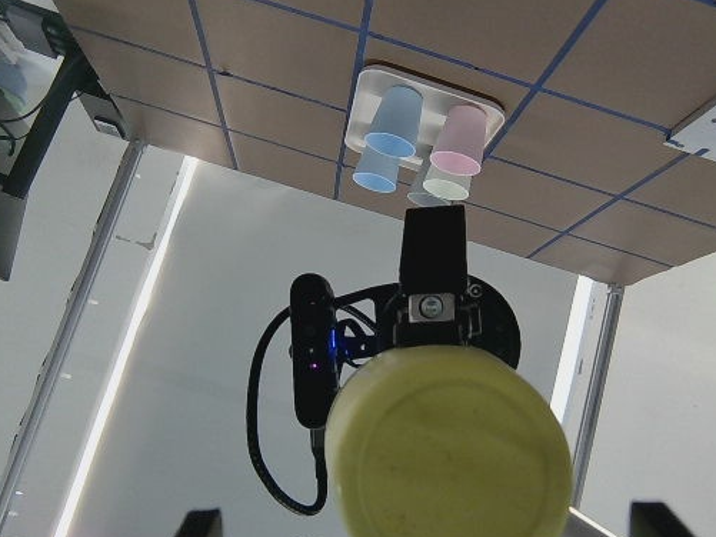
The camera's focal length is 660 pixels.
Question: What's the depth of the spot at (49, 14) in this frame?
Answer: 1.223 metres

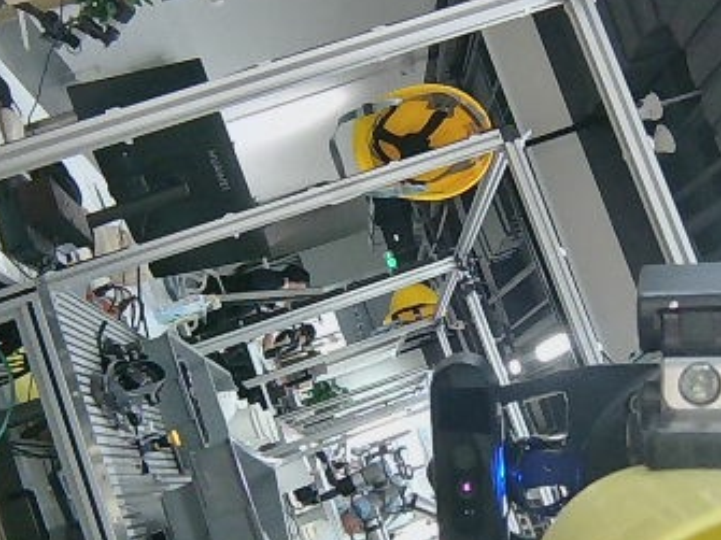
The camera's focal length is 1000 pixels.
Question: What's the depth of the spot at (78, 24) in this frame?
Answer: 2.359 metres

